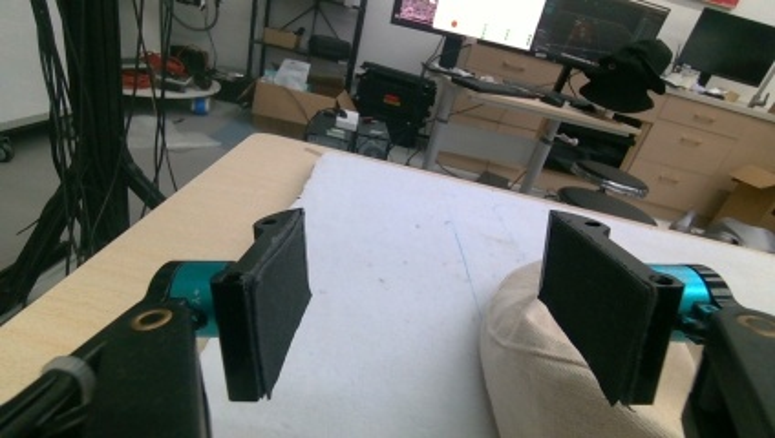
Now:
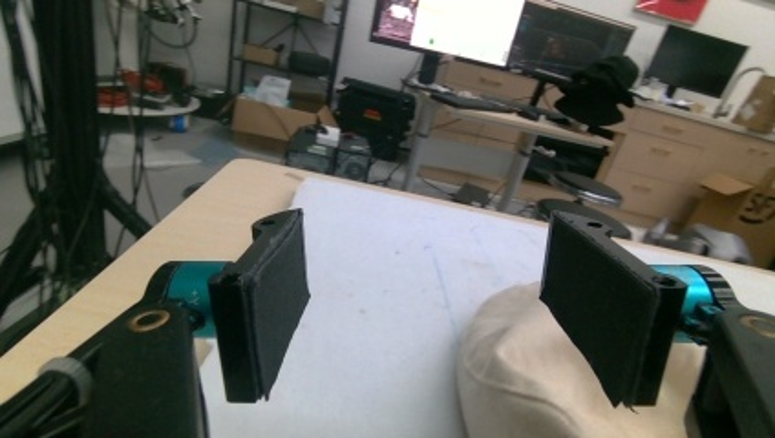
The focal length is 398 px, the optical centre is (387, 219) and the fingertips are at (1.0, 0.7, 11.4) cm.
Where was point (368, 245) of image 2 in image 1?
[388, 218]
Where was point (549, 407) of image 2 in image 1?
[584, 370]
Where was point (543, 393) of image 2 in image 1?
[578, 356]
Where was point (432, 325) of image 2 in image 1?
[453, 297]
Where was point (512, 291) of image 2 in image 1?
[537, 265]
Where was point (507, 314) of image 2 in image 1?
[533, 285]
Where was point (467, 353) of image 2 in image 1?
[490, 322]
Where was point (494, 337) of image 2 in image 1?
[522, 304]
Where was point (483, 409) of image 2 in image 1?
[510, 375]
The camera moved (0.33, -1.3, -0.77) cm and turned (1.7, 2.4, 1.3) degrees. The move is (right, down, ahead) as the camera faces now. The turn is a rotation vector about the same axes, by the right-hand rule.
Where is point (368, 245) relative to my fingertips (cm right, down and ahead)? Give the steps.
Same point in image 1: (388, 218)
Lens distortion: small
With the camera's turn undone = (388, 218) rotated by (-1.7, -2.4, -1.3) degrees = (371, 230)
Parallax in y = 230 − 245 = -15 px
Pixels from centre = 230 − 219 = 11 px
Depth = (focal length × move down − pixels from centre × move ahead) ÷ parallax = (398 × (-1.3) − 11 × (-0.77)) ÷ (-15) = (-517.4 − (-8.47)) ÷ (-15) = -508.93 ÷ (-15) = 33.9 cm
Right of the camera = (x − centre x) × depth ÷ focal length = (368 − 387) × 33.9 ÷ 398 = -1.6 cm
Down from the camera = (y − centre y) × depth ÷ focal length = (245 − 219) × 33.9 ÷ 398 = 2.2 cm
From the fingertips = (right, down, depth) − fingertips = (-1.6, 2.2, 33.9) − (1.0, 0.7, 11.4) = (-2.6, 1.5, 22.5) cm
Would closing now pinch that exact spot? no
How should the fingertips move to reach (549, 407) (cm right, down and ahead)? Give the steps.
Same point in image 1: (584, 370)
Lens distortion: small
With the camera's turn undone = (584, 370) rotated by (-1.7, -2.4, -1.3) degrees = (569, 376)
Parallax in y = 376 − 407 = -31 px
Pixels from centre = 376 − 219 = 157 px
Depth = (focal length × move down − pixels from centre × move ahead) ÷ parallax = (398 × (-1.3) − 157 × (-0.77)) ÷ (-31) = (-517.4 − (-120.89)) ÷ (-31) = -396.51 ÷ (-31) = 12.8 cm
Right of the camera = (x − centre x) × depth ÷ focal length = (549 − 387) × 12.8 ÷ 398 = 5.2 cm
Down from the camera = (y − centre y) × depth ÷ focal length = (407 − 219) × 12.8 ÷ 398 = 6.0 cm
From the fingertips = (right, down, depth) − fingertips = (5.2, 6.0, 12.8) − (1.0, 0.7, 11.4) = (4.2, 5.3, 1.4) cm
Would closing now pinch that exact spot? no
